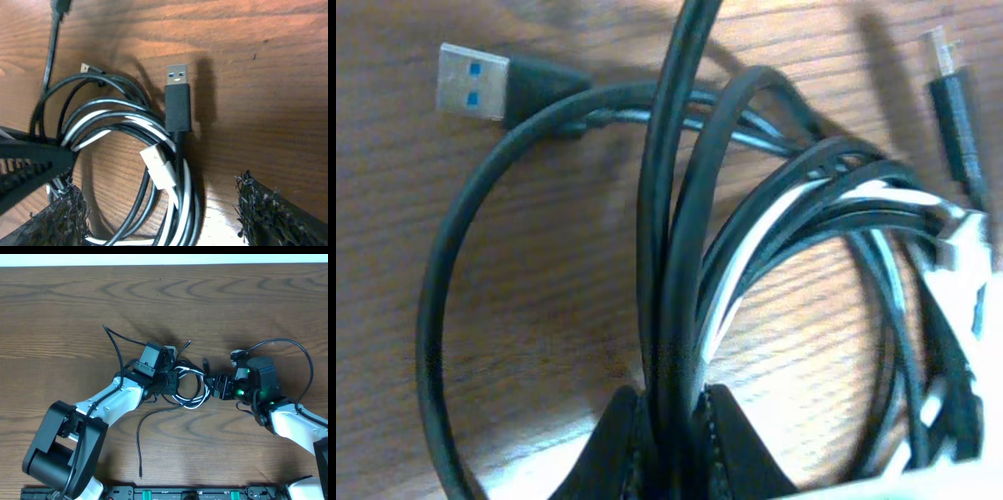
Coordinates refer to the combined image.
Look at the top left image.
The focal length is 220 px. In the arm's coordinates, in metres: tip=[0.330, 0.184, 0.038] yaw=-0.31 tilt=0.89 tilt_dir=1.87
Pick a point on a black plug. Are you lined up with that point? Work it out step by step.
Black plug: at (177, 106)
Where the gripper would land if it went straight down: (194, 198)
Gap right in the image ≈ 0.001 m
Gap up in the image ≈ 0.049 m
Image right, in the arm's axes = (cos(yaw), sin(yaw)) = (cos(-0.31), sin(-0.31)) = (0.952, -0.305)
Image up, in the arm's axes = (-sin(yaw), cos(yaw)) = (0.305, 0.952)
Move = gap right · image right + gap up · image up = 0.001 · (0.952, -0.305) + 0.049 · (0.305, 0.952) = (0.016, 0.046) m
Goal = tip + move = (0.330, 0.184) + (0.016, 0.046) = (0.346, 0.230) m
Distance to move = √(0.016² + 0.046²) = 0.049 m
Lined up (within 0.02 m)? 0.049 ≥ 0.02, so no
